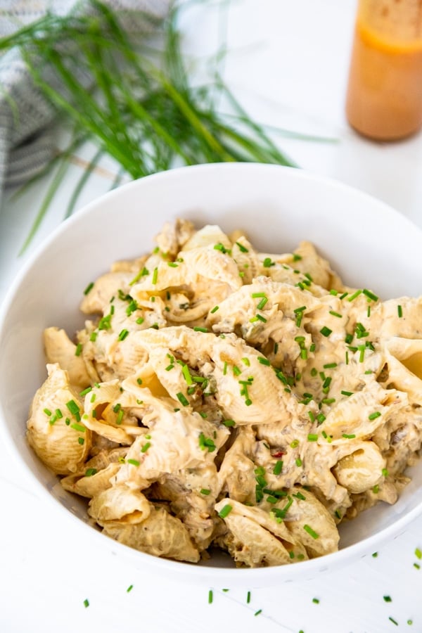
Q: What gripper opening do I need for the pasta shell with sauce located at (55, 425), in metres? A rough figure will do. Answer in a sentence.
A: The estimated width of the pasta shell with sauce located at (55, 425) is 0.02 m.
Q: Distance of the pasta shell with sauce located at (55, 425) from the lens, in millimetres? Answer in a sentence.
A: The pasta shell with sauce located at (55, 425) sits 359 mm from the camera.
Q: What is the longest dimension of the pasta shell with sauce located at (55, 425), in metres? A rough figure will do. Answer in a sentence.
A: At full length, the pasta shell with sauce located at (55, 425) measures close to 0.04 m.
